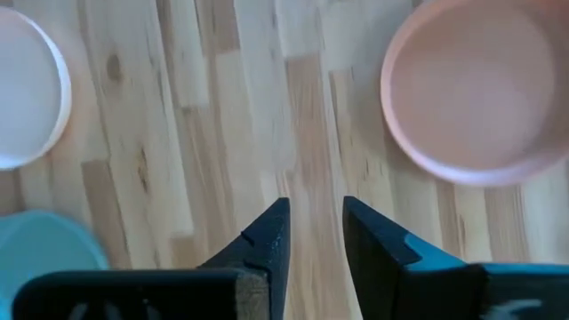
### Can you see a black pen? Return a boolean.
false

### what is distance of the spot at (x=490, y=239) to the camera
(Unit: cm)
28.6 cm

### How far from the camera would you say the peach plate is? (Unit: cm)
27.8 cm

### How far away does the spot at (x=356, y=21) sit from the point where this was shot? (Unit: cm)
28.9 cm

